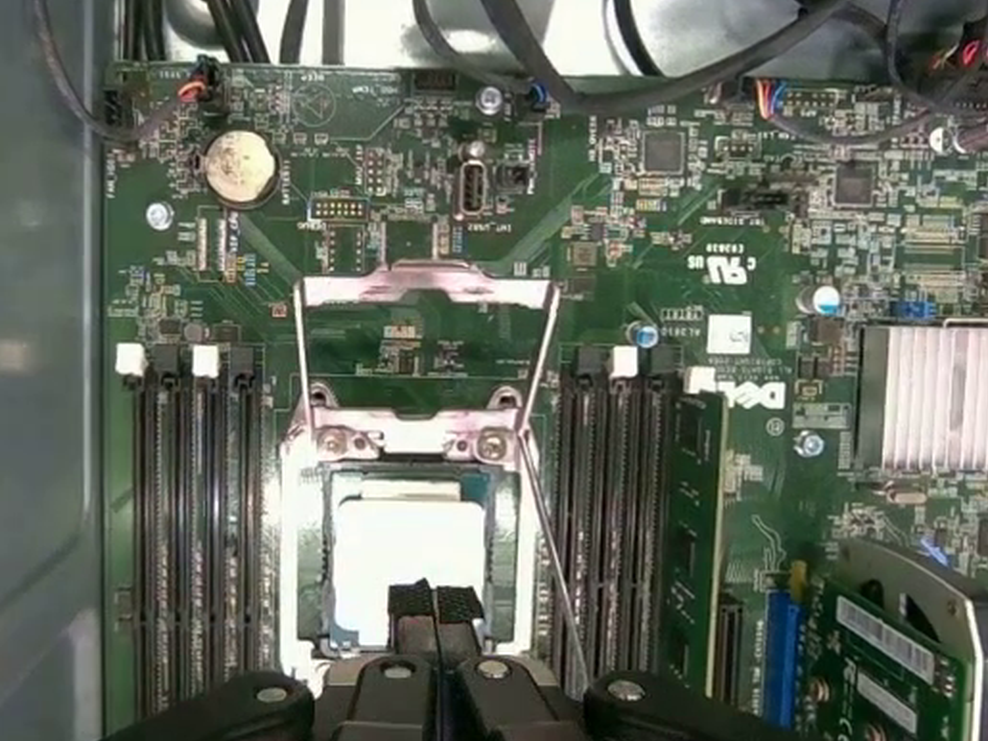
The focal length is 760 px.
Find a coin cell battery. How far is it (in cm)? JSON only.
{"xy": [235, 166], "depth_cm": 21.4}
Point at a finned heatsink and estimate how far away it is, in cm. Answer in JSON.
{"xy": [929, 396], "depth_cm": 21.8}
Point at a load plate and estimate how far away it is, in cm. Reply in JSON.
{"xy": [428, 273], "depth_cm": 22.1}
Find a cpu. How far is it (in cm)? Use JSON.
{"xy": [396, 553], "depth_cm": 22.0}
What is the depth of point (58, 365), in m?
0.198
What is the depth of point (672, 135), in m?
0.222
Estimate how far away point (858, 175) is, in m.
0.224
